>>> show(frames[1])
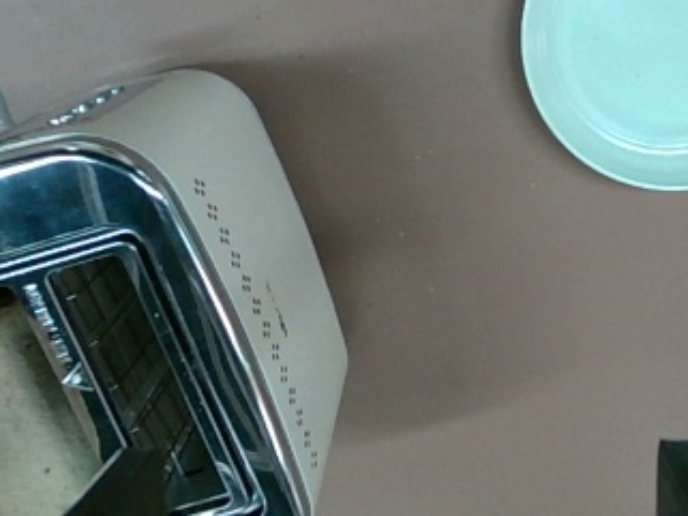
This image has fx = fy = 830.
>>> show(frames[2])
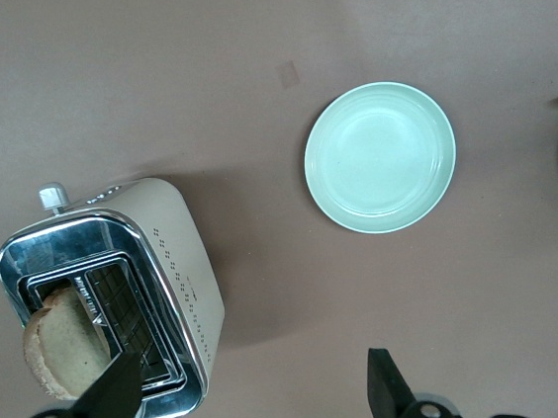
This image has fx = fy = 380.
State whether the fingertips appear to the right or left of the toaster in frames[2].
right

